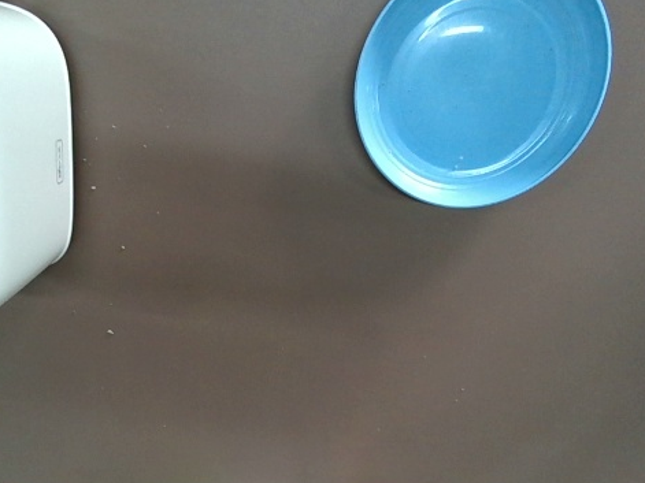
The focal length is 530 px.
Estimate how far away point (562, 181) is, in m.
0.48
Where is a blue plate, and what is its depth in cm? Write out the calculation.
Position in the image: (482, 74)
Opposite edges: (355, 90), (605, 90)
Span in the image = 605 - 355 = 250 px
Actual span ≈ 19.7 cm
Depth = focal length * actual span / span in the image = 530 * 19.7 / 250 = 41.8 cm
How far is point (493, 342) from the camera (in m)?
0.55
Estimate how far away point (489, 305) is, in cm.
53.5
